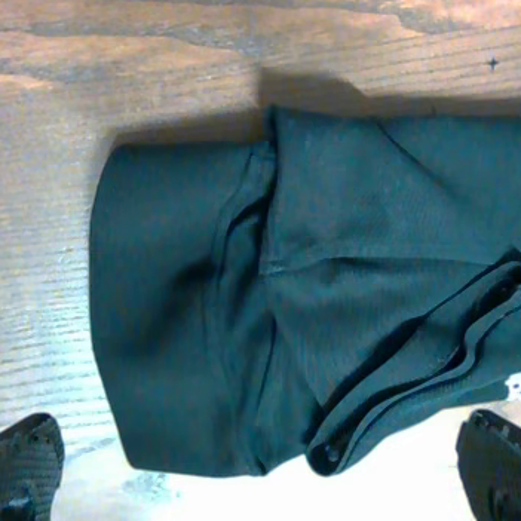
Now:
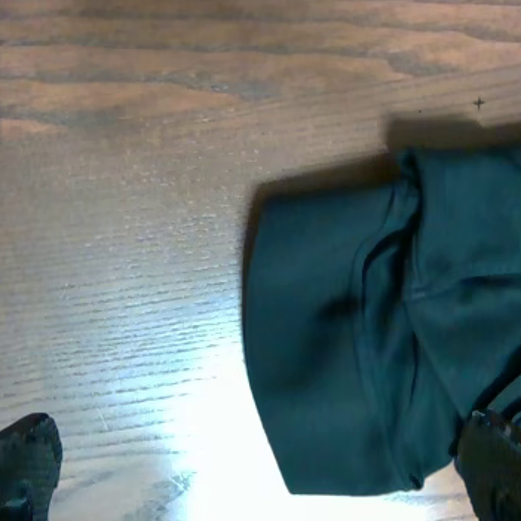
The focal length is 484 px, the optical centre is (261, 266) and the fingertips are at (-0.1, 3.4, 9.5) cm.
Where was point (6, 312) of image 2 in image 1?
[3, 276]
